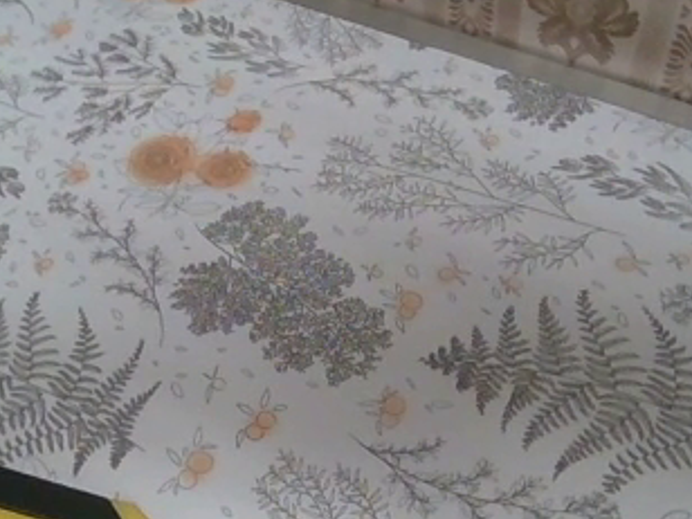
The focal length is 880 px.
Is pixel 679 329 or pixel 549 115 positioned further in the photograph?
pixel 549 115

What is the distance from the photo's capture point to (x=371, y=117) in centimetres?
53.0

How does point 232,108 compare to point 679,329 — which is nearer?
point 679,329

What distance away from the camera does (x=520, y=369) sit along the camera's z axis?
42.5 centimetres

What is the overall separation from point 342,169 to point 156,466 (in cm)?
20.0

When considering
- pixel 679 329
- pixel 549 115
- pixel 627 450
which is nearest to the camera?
pixel 627 450

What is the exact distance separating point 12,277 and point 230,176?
13.7cm

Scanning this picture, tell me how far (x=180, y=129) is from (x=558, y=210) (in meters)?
0.229

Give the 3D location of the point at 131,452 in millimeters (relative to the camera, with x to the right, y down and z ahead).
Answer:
(-103, 93, 413)

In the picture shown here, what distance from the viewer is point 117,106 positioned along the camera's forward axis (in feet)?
1.822

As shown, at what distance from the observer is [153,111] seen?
1.804ft

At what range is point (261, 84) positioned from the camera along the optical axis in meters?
0.555

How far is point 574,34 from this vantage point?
0.552 meters

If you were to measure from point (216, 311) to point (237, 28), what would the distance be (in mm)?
226

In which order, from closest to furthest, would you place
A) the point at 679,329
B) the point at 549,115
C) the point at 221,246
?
the point at 679,329 → the point at 221,246 → the point at 549,115

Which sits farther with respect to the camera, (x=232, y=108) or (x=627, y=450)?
(x=232, y=108)

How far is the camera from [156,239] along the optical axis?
488 mm

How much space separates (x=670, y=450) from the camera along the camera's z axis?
39.6 centimetres

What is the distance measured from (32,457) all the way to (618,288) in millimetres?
301

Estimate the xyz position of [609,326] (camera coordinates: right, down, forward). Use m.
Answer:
(0.127, 0.033, 0.435)

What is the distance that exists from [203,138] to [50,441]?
0.207 meters

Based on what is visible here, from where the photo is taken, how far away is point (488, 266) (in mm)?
461

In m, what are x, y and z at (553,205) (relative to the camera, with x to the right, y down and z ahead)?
(0.110, -0.029, 0.481)
